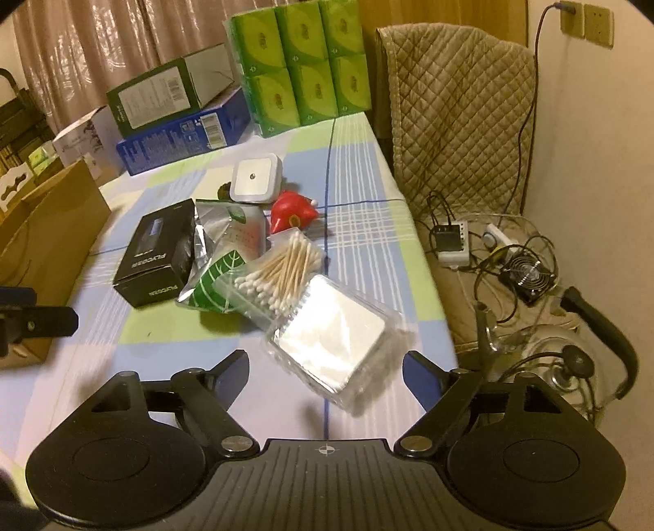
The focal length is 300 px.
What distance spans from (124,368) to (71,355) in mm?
106

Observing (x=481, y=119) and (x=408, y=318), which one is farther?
(x=481, y=119)

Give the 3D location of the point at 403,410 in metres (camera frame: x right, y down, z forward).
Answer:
(0.051, 0.086, 0.189)

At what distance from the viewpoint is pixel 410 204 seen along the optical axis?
768 millimetres

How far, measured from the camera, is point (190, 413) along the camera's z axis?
0.068m

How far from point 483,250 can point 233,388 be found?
0.733m

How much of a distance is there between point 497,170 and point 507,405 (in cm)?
82.2

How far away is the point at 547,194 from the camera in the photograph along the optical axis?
635 millimetres

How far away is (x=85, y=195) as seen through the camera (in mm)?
393

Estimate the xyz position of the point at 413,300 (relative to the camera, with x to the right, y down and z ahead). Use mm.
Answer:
(73, 15, 251)

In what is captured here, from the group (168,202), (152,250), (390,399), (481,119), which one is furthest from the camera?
(481,119)

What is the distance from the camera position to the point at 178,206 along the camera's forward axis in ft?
1.117

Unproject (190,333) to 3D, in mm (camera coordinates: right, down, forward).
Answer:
(-127, 47, 262)

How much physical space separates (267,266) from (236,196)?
0.164 meters

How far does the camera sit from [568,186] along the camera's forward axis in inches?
21.21

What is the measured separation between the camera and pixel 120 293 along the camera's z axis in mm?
272

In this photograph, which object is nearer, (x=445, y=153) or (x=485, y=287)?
(x=485, y=287)

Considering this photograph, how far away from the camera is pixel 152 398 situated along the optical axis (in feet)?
0.250

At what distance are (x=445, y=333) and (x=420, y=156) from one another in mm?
582

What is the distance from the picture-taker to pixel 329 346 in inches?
7.71

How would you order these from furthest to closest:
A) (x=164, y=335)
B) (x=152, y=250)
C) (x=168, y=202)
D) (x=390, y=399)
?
(x=168, y=202) > (x=152, y=250) > (x=164, y=335) > (x=390, y=399)

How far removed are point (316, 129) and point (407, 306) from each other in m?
0.440

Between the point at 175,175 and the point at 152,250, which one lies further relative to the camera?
the point at 175,175
